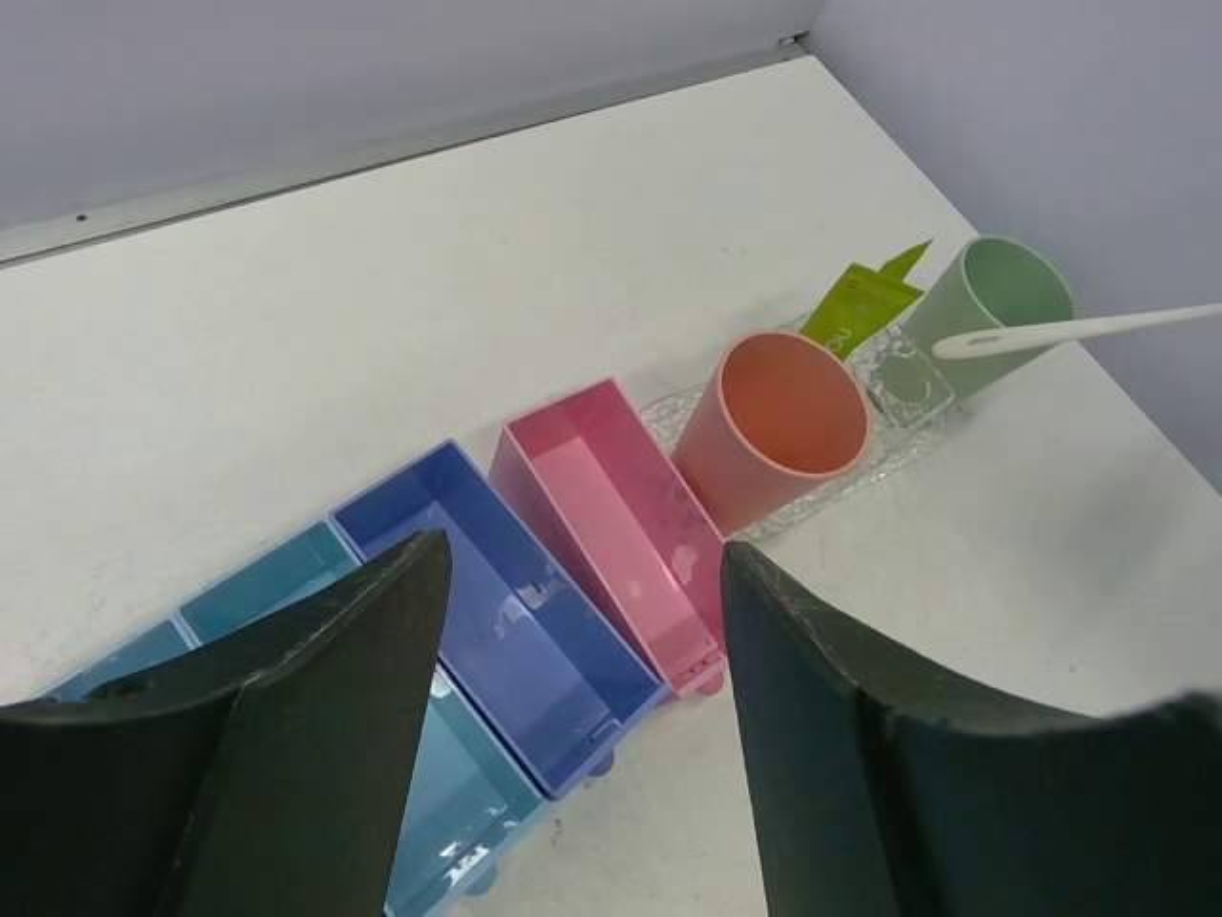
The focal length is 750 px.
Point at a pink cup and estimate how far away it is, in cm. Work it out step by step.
Pixel: (778, 425)
Endpoints: (678, 469), (850, 373)
Apparent size = sqrt((850 - 678)**2 + (469 - 373)**2) = 197 px
True size ~ 10.6 cm
Depth = focal length * true size / apparent size = 750 * 10.6 / 197 = 40.4 cm
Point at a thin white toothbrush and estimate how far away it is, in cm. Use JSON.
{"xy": [969, 344], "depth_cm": 45.2}
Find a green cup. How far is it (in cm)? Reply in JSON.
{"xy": [999, 285], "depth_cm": 52.0}
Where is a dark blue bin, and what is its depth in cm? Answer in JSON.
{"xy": [537, 658], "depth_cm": 41.8}
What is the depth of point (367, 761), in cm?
10.3
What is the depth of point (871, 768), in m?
0.06
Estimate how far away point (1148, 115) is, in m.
0.60
